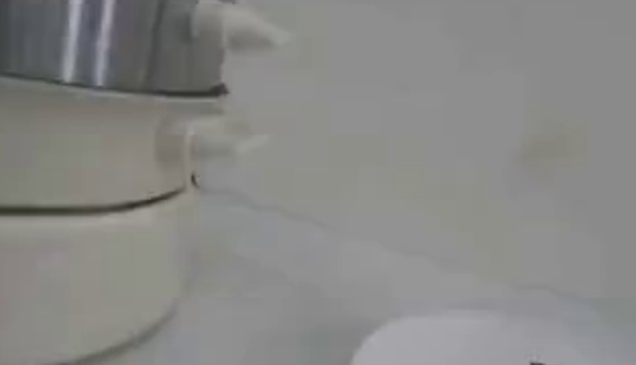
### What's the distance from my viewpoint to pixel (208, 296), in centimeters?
49.2 cm.

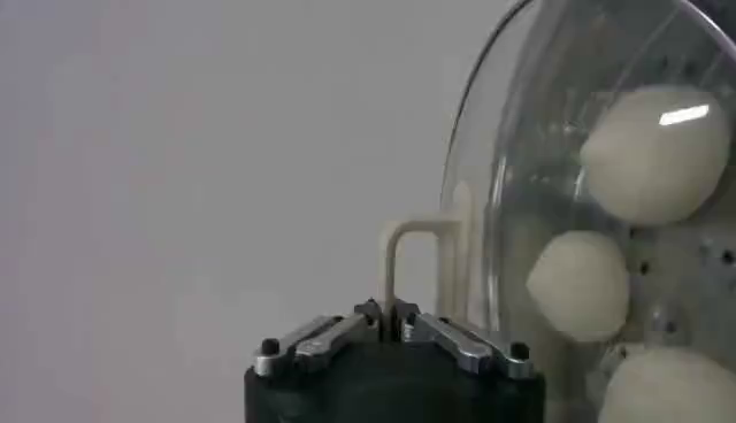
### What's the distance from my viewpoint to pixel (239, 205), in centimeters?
54.3 cm.

